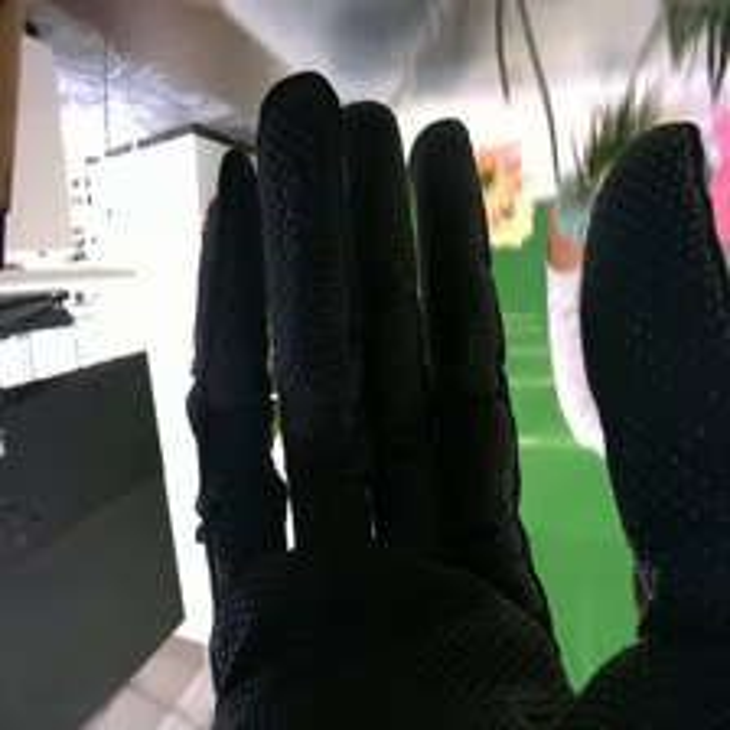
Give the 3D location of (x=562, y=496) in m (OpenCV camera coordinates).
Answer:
(0.644, 0.251, 1.218)

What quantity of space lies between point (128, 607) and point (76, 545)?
123mm

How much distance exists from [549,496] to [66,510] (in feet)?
4.21

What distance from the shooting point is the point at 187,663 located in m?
3.03

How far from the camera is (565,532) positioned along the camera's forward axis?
4.025 ft

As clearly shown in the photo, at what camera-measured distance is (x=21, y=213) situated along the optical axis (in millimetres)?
1498

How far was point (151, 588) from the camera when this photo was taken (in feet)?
2.51

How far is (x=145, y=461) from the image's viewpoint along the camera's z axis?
2.523 feet

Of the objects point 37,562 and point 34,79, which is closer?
point 37,562

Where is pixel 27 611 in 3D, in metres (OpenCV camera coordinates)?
(-0.550, 0.225, 0.590)

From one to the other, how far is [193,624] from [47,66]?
238.3 centimetres

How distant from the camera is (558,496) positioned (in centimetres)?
122.2

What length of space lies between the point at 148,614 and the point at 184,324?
2.20 metres

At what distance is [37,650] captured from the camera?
59.8cm

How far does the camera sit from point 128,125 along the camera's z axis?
2.31m

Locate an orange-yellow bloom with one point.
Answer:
[503, 190]

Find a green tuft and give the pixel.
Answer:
[614,135]

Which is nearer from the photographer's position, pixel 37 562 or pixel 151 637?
pixel 37 562

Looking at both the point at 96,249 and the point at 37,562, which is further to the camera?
the point at 96,249
